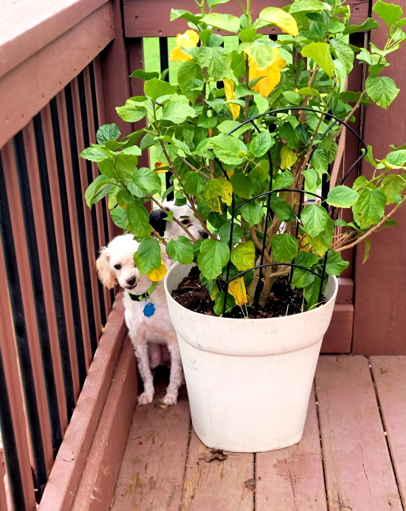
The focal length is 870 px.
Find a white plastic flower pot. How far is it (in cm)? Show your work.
Pixel: (249, 371)
Edge pixels: (190, 265), (286, 446)
Size in pixels = sqrt((286 - 190)^2 + (446 - 265)^2) = 205 px
Real size ≈ 45.3 cm
Distance from the camera = focal length * real size / size in pixels = 870 * 45.3 / 205 = 192.2 cm
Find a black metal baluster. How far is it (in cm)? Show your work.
Pixel: (53, 269)
Edge pixels: (38, 116), (58, 448)
Size in pixels = sqrt((58 - 38)^2 + (448 - 116)^2) = 333 px
Real size ≈ 66.9 cm
Distance from the camera = focal length * real size / size in pixels = 870 * 66.9 / 333 = 174.8 cm
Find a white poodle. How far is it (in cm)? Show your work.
Pixel: (144, 298)
Edge pixels: (151, 213), (151, 400)
Size in pixels = 400 - 213 = 187 px
Real size ≈ 46.6 cm
Distance from the camera = focal length * real size / size in pixels = 870 * 46.6 / 187 = 216.8 cm
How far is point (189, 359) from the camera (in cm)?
195.0
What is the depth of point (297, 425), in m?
2.013
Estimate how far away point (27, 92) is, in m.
1.493
